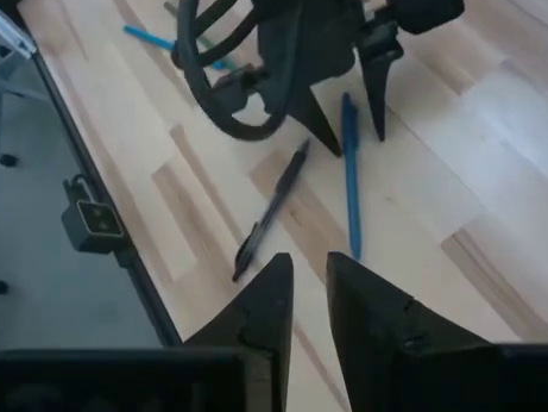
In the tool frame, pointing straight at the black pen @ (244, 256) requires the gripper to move down.
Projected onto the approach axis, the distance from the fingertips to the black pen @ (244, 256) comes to 212 mm.
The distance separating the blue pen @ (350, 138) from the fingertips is 238 mm.
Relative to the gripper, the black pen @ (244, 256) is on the left.
